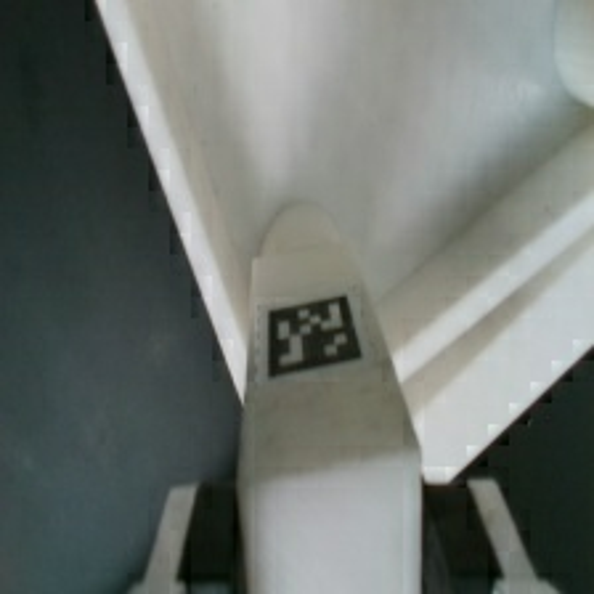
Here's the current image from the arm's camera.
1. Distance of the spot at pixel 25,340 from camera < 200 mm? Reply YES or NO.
YES
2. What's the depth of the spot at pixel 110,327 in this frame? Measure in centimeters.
Maybe 15.6 cm.
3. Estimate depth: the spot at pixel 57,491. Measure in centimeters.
I'd estimate 16.9 cm.
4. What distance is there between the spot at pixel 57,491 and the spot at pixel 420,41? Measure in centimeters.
They're about 16.9 cm apart.
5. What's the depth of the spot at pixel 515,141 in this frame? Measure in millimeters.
Estimated at 150 mm.
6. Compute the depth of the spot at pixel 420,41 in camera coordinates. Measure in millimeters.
Around 141 mm.
